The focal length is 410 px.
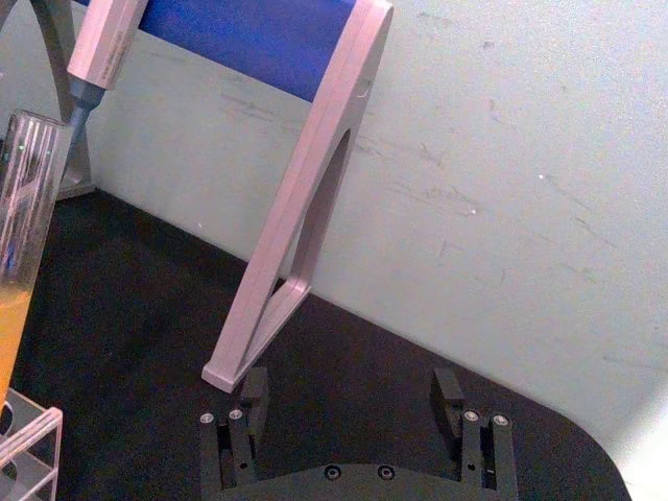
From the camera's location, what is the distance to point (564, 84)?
1.075 feet

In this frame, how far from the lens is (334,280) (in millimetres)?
442

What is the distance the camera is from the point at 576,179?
0.348 meters

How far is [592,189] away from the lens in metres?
0.348

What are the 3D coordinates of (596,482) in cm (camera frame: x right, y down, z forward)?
(22.9, 20.0, 35.2)

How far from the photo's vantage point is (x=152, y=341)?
0.314m

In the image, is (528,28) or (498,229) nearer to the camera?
(528,28)

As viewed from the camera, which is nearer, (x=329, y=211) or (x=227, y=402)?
(x=227, y=402)

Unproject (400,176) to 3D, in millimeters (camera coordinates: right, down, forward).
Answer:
(65, -70, 387)

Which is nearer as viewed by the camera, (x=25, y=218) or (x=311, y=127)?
(x=25, y=218)

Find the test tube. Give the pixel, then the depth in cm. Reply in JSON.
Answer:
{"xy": [21, 209], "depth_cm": 13.6}

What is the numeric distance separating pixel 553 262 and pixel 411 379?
0.556 feet

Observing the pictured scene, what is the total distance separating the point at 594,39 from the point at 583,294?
21.6cm

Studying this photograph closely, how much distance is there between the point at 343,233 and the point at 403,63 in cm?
16.7

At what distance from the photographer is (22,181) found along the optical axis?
0.438 ft

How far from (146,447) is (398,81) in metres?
0.336

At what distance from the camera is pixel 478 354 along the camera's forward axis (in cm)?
42.5

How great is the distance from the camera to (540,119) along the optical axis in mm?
341
